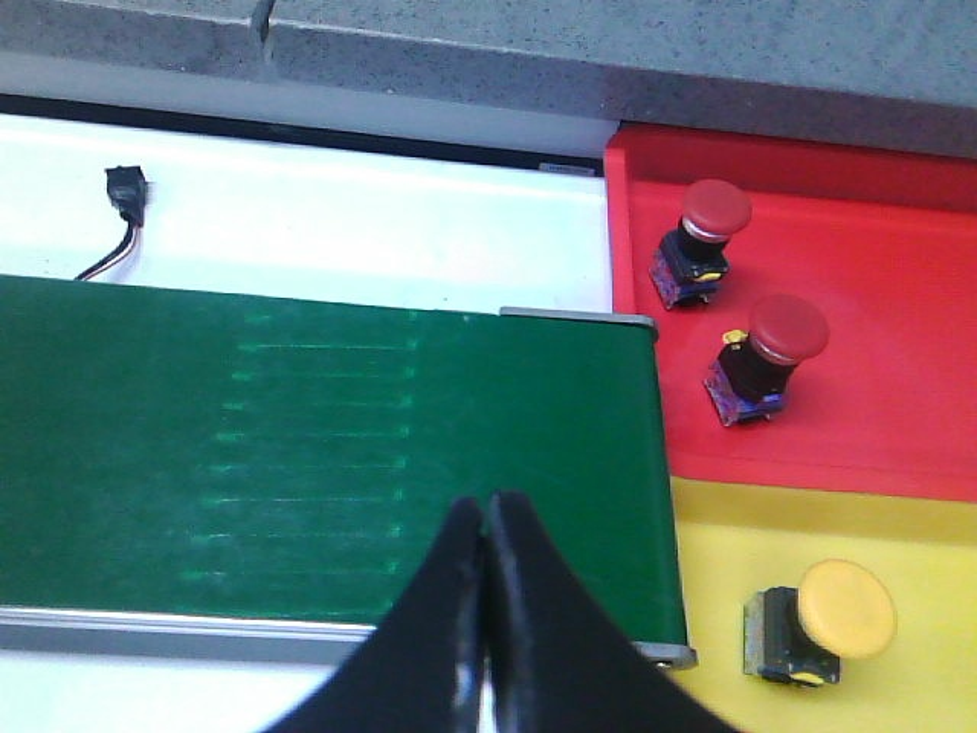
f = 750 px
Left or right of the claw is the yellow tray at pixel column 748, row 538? Right, I think.
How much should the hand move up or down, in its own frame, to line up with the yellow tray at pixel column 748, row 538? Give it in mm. Move the gripper 154 millimeters down.
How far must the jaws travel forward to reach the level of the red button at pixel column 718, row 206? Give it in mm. 311 millimeters.
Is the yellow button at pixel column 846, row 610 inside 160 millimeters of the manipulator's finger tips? no
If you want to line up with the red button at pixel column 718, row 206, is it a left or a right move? Right, that's it.
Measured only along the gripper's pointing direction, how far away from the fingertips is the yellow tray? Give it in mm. I'd say 230 millimeters.
